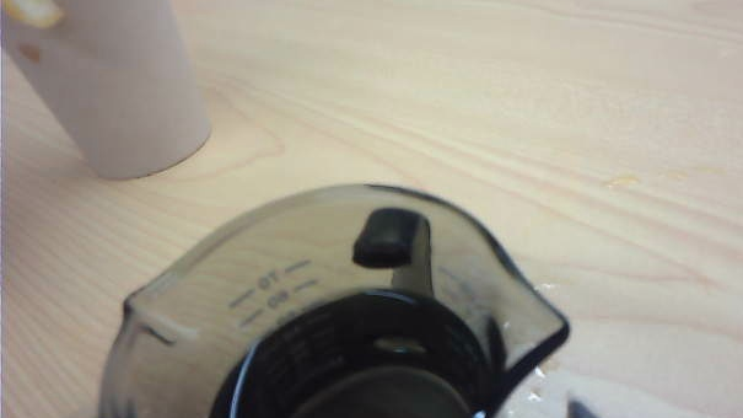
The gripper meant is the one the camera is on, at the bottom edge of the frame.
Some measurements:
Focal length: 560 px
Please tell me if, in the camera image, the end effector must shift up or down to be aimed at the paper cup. up
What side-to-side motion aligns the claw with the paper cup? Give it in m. 0.099 metres to the left
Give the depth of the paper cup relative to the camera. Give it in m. 0.204 metres
